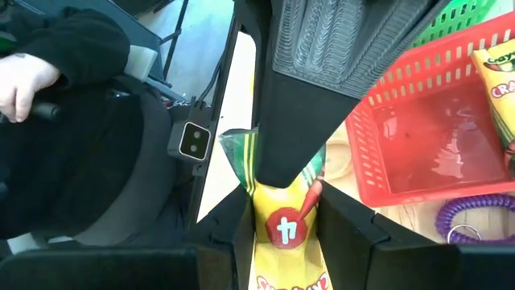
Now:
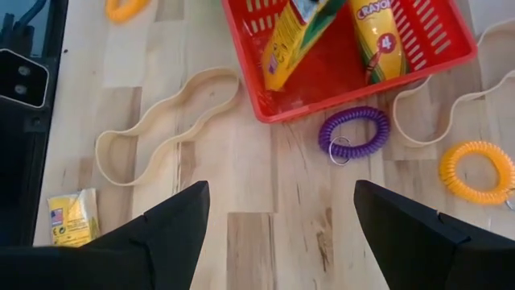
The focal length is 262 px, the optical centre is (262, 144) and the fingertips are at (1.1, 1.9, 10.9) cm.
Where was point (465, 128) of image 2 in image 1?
out of view
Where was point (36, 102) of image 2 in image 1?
[201, 156]
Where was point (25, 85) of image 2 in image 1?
[196, 145]
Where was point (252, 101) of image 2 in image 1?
[357, 181]
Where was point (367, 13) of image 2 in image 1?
[505, 91]
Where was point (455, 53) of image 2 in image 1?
out of view
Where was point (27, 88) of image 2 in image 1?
[197, 146]
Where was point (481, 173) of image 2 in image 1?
out of view
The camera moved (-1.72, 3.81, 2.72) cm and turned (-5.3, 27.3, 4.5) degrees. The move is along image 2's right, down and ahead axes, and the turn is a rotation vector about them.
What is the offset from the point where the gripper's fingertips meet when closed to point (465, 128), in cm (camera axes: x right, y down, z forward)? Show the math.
Match in image 1: out of view, so can't triangulate
Depth ≈ 21.4 cm
Right of the camera ≈ 16.8 cm
Down from the camera ≈ -1.4 cm
Offset = (right, down, depth) - fingertips = (16.8, -1.4, 21.4) - (1.1, 1.9, 10.9) = (15.7, -3.3, 10.5) cm
Between the fingers? no
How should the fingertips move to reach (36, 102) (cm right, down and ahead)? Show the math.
Match in image 1: (201, 156)
Lens distortion: small
Without the rotation = (201, 156) rotated by (5.3, -27.3, -4.5) degrees = (40, 143)
Parallax in y = 143 - 102 = 41 px
Pixels from centre = 143 - 144 = -1 px
Depth = (focal length · move down - pixels from centre · move ahead) / parallax = (262 · 3.81 - (-1) · 2.72) / 41 = (998.22 - (-2.72)) / 41 = 1000.94 / 41 = 24.4 cm
Right of the camera ≈ -21.4 cm
Down from the camera ≈ -4.0 cm
Offset = (right, down, depth) - fingertips = (-21.4, -4.0, 24.4) - (1.1, 1.9, 10.9) = (-22.5, -5.9, 13.5) cm
Between the fingers? no
